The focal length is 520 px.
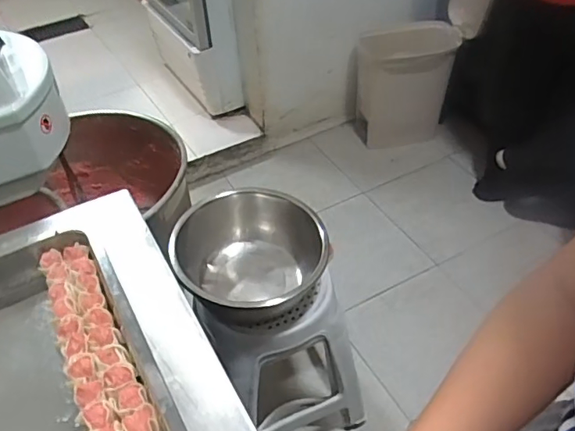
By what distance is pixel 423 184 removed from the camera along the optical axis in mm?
1974

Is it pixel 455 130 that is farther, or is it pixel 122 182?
pixel 455 130

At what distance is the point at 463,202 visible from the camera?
6.221 feet

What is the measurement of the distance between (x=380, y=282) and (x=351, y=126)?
88.3cm

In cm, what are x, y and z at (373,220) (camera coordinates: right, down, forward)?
(30.8, 1.8, 186.4)

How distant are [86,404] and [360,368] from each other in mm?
1030

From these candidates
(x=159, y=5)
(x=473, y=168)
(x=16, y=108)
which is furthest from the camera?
(x=159, y=5)

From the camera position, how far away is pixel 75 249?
640 mm

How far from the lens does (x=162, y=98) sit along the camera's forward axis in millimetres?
2398

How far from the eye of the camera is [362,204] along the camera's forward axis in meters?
1.933

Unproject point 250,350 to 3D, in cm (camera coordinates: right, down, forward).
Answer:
(-7.1, 25.6, 97.6)

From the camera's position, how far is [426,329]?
1.538 meters

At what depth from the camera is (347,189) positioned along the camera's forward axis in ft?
6.478

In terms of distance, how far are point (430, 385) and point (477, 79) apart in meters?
1.052

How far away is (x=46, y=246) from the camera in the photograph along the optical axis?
0.649 metres

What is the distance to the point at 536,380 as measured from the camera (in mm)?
364

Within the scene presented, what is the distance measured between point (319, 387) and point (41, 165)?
91.6 centimetres

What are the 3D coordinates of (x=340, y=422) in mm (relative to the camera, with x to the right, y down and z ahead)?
(133, 522, 1313)

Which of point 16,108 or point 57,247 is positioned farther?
point 16,108

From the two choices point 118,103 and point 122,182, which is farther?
point 118,103

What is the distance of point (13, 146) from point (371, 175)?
4.682 ft

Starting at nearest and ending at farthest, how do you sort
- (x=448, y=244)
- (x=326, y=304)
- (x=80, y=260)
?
1. (x=80, y=260)
2. (x=326, y=304)
3. (x=448, y=244)

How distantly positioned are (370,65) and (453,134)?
0.469 metres
